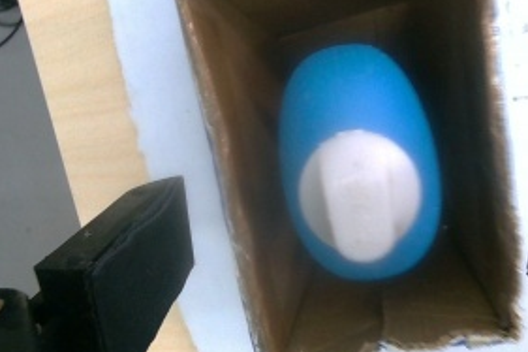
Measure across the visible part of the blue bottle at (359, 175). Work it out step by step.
Actual size ≈ 8.1 cm
Edges: (347, 47), (370, 278)
Size in the image = √((370 - 347)² + (278 - 47)²) = 232 px
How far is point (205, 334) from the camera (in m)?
0.34
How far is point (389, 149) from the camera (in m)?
0.11
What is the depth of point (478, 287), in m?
0.17
